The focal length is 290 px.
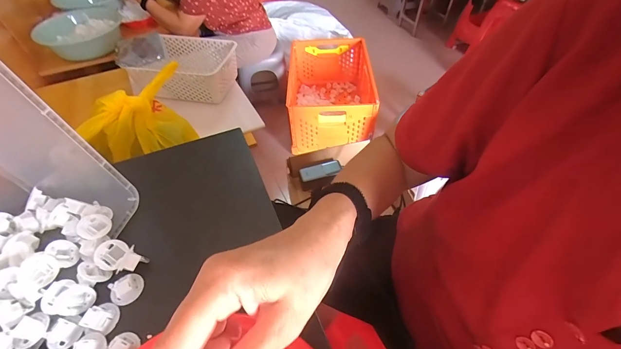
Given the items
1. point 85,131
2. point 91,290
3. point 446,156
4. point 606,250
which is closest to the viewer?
point 606,250

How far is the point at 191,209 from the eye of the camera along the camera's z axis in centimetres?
68.5

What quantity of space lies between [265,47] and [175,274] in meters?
1.157

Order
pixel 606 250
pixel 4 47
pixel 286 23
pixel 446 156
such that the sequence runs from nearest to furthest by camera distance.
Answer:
1. pixel 606 250
2. pixel 446 156
3. pixel 4 47
4. pixel 286 23

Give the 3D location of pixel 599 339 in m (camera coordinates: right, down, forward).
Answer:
(0.170, 0.097, 0.172)

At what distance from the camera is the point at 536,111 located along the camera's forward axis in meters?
0.179

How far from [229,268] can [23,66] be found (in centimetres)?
139.2

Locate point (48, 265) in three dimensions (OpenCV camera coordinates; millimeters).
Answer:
(-276, 96, 308)

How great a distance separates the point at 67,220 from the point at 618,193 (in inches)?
20.02

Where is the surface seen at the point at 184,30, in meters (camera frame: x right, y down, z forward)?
(-0.514, -0.587, 1.185)

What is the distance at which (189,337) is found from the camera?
0.152 meters

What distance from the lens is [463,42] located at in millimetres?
2021

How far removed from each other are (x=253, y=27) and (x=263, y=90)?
1.344 feet

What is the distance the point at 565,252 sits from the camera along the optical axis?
18.7 cm

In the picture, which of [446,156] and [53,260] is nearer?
[446,156]

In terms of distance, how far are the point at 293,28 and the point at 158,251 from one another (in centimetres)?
165.9

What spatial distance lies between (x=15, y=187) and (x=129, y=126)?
0.331 metres

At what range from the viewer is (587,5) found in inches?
6.18

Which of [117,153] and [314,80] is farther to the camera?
[314,80]

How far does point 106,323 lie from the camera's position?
0.293 m

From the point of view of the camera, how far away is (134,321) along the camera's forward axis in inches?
24.93

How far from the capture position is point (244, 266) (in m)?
0.171

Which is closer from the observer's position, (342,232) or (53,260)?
(342,232)
